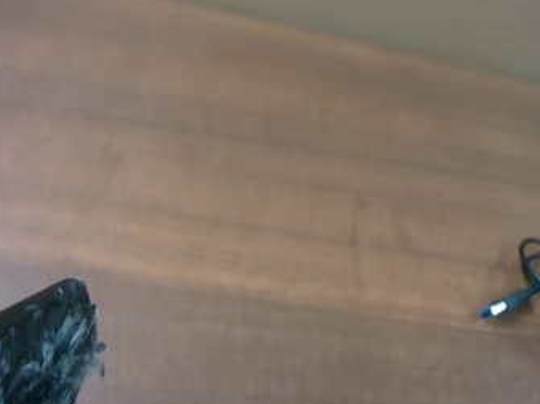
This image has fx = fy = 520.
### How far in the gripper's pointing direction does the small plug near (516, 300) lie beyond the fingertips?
Roughly 17.3 cm

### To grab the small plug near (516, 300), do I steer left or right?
Right

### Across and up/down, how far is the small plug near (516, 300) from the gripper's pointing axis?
Right by 10.5 cm, down by 16.7 cm

